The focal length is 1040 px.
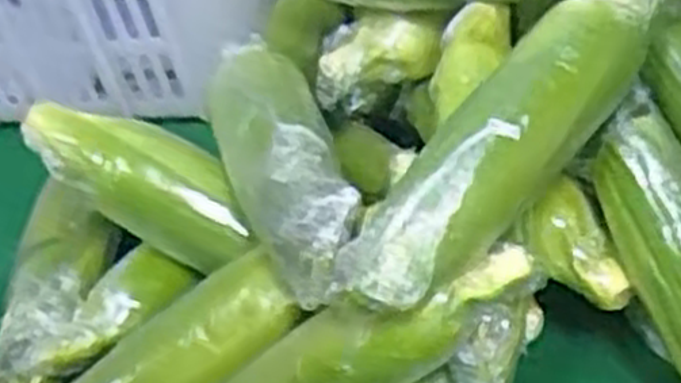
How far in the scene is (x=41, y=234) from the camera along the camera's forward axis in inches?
26.33

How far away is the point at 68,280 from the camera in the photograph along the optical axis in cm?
64.0

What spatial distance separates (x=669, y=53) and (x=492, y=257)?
0.497 ft

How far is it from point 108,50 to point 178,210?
0.711 ft

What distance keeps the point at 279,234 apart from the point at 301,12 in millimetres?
261

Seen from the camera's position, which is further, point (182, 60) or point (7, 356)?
point (182, 60)

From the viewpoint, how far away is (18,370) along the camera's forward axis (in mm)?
607

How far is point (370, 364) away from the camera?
0.486m

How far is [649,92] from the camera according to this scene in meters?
0.538

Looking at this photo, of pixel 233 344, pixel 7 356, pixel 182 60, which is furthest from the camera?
pixel 182 60

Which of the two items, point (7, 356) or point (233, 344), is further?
point (7, 356)

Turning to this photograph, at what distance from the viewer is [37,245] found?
0.667 metres

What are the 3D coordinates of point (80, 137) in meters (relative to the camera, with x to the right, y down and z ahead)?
(-0.141, -0.031, 0.610)

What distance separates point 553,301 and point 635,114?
0.134 m

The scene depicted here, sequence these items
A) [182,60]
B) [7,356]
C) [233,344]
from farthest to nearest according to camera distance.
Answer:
[182,60], [7,356], [233,344]

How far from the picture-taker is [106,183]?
1.998ft

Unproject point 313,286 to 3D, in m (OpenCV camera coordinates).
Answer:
(-0.011, 0.043, 0.486)

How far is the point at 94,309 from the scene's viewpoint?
0.618 metres

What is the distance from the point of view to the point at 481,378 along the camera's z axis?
0.513 m

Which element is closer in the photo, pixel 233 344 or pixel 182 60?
pixel 233 344

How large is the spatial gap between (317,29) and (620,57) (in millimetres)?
262

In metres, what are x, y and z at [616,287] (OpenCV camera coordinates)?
(0.146, 0.052, 0.543)

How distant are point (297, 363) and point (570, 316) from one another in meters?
0.187
